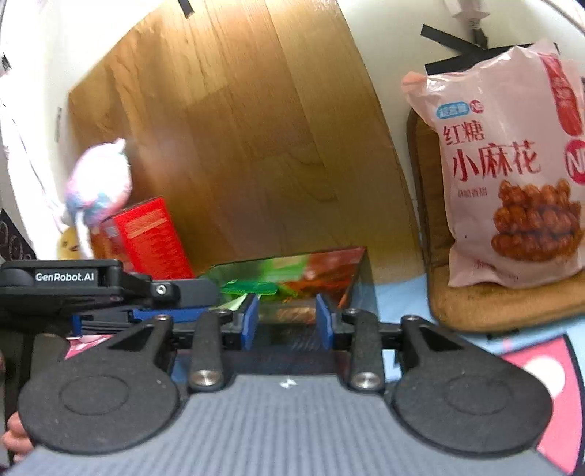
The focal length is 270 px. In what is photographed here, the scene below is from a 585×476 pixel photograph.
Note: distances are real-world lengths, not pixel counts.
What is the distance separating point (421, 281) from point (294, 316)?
204 mm

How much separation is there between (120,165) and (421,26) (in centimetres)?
50.3

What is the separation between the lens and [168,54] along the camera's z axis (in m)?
0.337

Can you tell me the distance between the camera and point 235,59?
0.999 feet

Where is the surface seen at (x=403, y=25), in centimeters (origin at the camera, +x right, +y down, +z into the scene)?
(14.2, -24.9, 23.3)

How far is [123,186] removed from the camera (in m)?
0.407

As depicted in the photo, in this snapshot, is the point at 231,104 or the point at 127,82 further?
the point at 127,82

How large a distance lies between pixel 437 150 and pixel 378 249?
149 mm

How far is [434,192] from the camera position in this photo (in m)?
0.285

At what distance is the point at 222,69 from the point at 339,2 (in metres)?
0.182

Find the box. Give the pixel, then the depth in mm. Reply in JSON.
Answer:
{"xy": [293, 271], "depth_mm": 282}

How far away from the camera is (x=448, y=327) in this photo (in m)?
0.204

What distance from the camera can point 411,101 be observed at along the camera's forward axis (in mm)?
240

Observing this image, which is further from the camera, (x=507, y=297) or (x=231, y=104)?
(x=231, y=104)

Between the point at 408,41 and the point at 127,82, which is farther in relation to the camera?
the point at 127,82

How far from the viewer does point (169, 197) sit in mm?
441

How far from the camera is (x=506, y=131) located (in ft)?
0.572

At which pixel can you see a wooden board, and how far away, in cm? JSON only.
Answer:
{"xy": [238, 139], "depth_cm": 34.6}

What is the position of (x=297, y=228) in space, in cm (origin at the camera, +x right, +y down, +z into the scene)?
(1.6, -0.7, 37.8)

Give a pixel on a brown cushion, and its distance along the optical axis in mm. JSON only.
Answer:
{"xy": [512, 304], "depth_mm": 176}

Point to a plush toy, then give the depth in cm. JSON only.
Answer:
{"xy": [99, 187], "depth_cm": 36.4}
